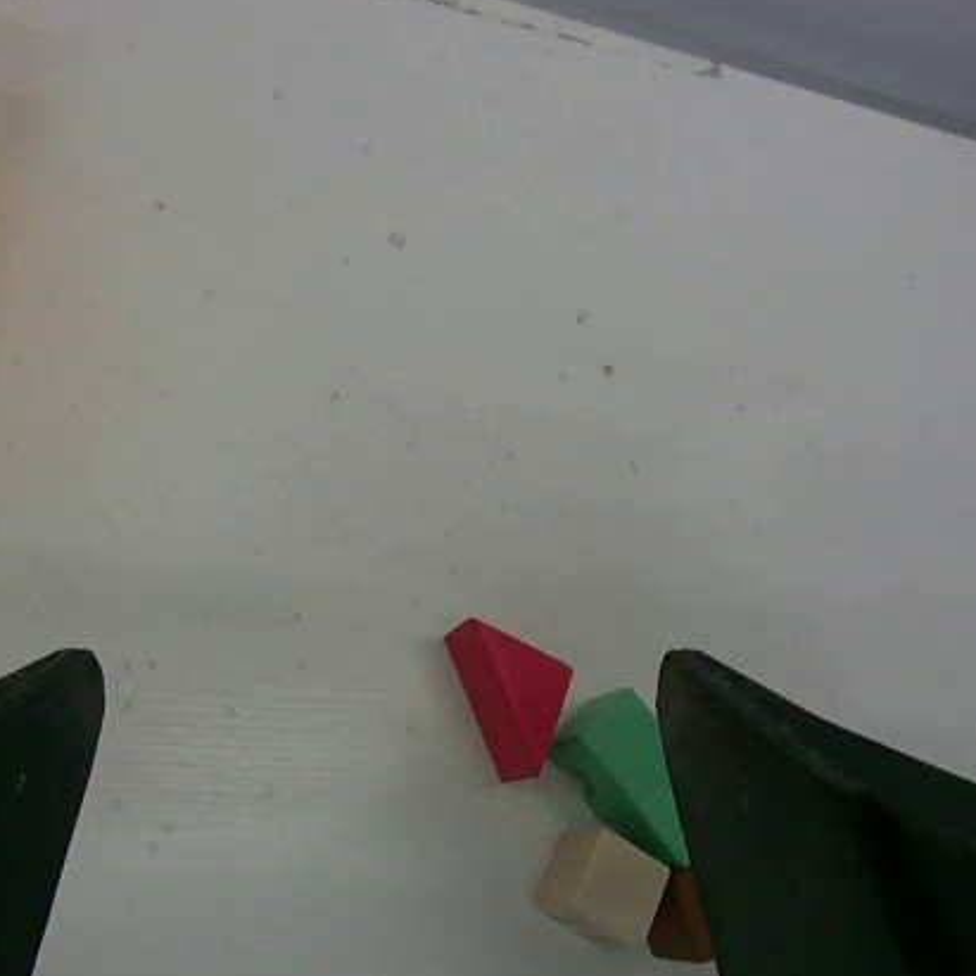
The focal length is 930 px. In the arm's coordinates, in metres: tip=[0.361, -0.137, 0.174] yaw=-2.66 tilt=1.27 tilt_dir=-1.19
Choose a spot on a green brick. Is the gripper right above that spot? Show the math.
Green brick: at (609, 746)
Going straight down, the gripper lands at: (224, 842)
Error right in the picture ≈ 0.127 m
Error up in the picture ≈ 0.033 m
Picture right, in the arm's axes = (cos(yaw), sin(yaw)) = (cos(-2.66), sin(-2.66)) = (-0.886, -0.463)
Picture up, in the arm's axes = (-sin(yaw), cos(yaw)) = (0.463, -0.886)
Move = error right × picture right + error up × picture up = 0.127 × (-0.886, -0.463) + 0.033 × (0.463, -0.886) = (-0.097, -0.088) m
Target = tip + move = (0.361, -0.137) + (-0.097, -0.088) = (0.264, -0.225) m
Length of the move = √((-0.097)² + (-0.088)²) = 0.131 m
Lined up (within 0.02 m)? 0.131 ≥ 0.02, so no
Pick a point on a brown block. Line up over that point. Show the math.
Brown block: at (677, 936)
Going straight down, the gripper lands at: (224, 842)
Error right in the picture ≈ 0.156 m
Error up in the picture ≈ -0.028 m
Picture right, in the arm's axes = (cos(yaw), sin(yaw)) = (cos(-2.66), sin(-2.66)) = (-0.886, -0.463)
Picture up, in the arm's axes = (-sin(yaw), cos(yaw)) = (0.463, -0.886)
Move = error right × picture right + error up × picture up = 0.156 × (-0.886, -0.463) + (-0.028) × (0.463, -0.886) = (-0.151, -0.047) m
Target = tip + move = (0.361, -0.137) + (-0.151, -0.047) = (0.210, -0.184) m
Length of the move = √((-0.151)² + (-0.047)²) = 0.158 m
Lined up before the move (within 0.02 m)? 0.158 ≥ 0.02, so no
